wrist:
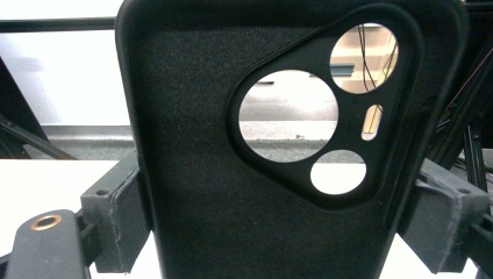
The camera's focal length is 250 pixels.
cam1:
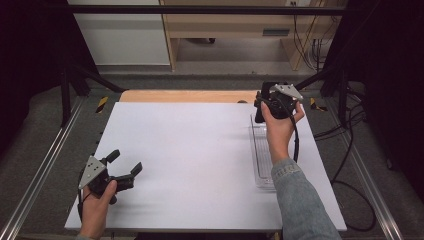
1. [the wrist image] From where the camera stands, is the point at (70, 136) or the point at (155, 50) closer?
The point at (155, 50) is in front.
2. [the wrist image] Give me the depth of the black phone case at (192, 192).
2.9 inches, roughly.
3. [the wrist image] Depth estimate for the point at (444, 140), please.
Approximately 42.0 inches.
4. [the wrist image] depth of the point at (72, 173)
Close to 15.3 inches.
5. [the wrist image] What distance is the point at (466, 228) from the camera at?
I'd estimate 2.5 inches.
